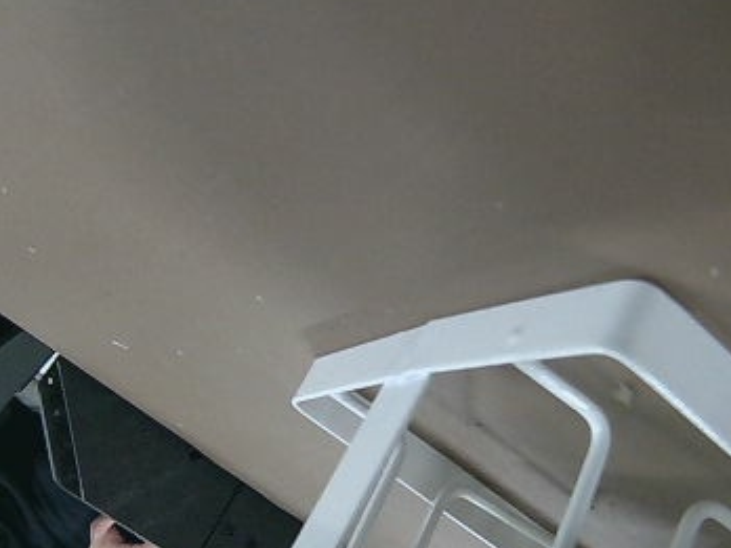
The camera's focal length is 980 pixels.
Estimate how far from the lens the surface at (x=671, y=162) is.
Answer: 13.1 cm, roughly.
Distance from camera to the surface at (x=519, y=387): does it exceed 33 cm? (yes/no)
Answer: No.
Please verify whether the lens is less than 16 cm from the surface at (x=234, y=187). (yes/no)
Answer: No.
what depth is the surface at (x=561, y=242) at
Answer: 15.9 cm or so.
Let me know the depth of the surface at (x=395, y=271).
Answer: I'd estimate 19.6 cm.
